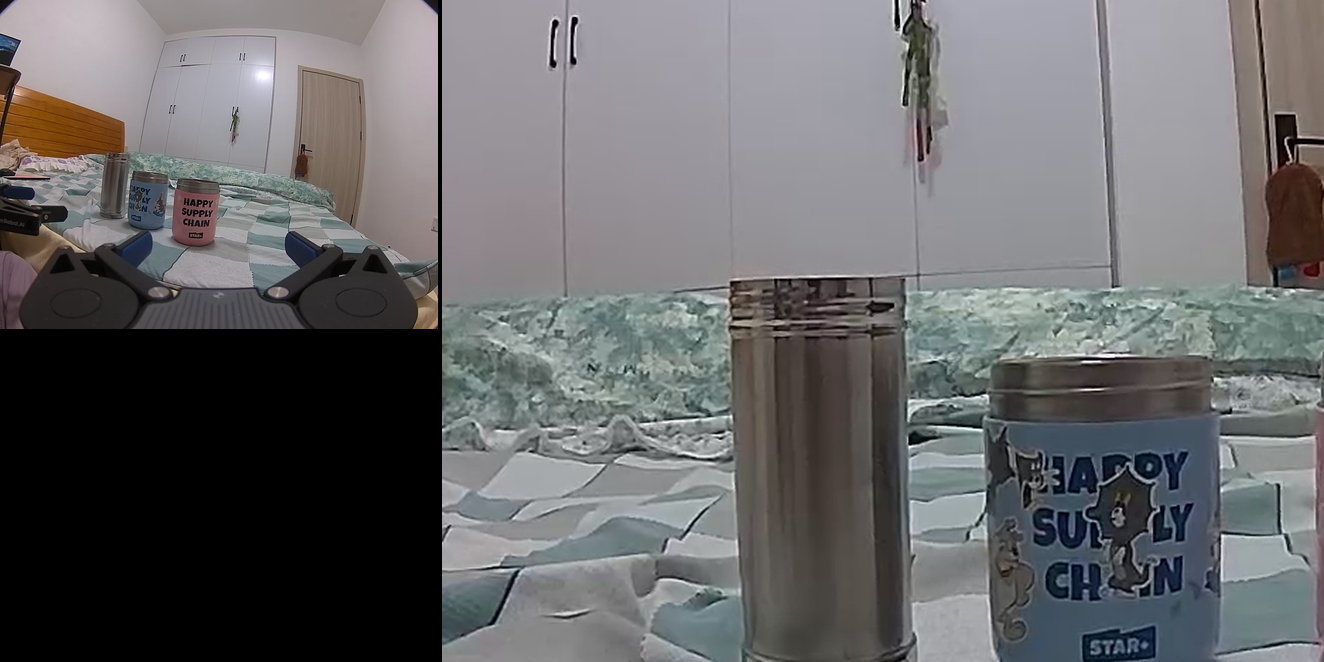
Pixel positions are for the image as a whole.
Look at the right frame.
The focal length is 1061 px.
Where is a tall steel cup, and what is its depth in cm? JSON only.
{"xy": [820, 488], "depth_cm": 33.9}
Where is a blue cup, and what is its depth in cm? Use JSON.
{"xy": [1108, 531], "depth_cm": 32.7}
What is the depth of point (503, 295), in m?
2.312
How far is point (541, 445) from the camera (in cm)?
101.0
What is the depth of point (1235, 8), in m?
2.252
